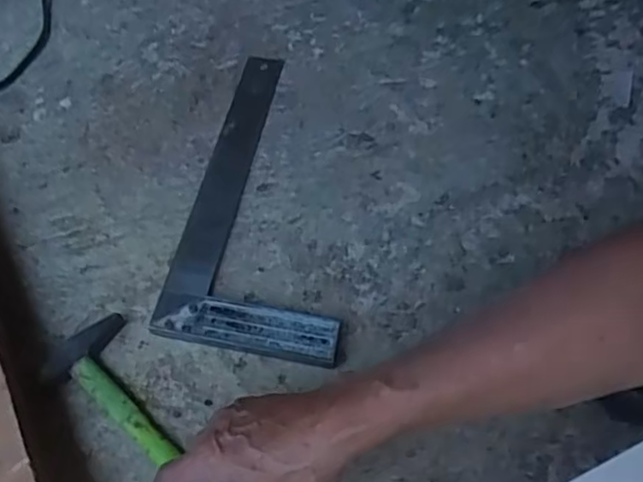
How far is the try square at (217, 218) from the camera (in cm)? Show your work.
Opposite edges: (282, 60), (228, 348)
True size ≈ 27.7 cm
Size in the image = √((282 − 228)² + (348 − 60)²) = 293 px
Focal length ≈ 640 px
Distance from the camera = focal length × true size ÷ size in the image = 640 × 27.7 ÷ 293 = 60.5 cm
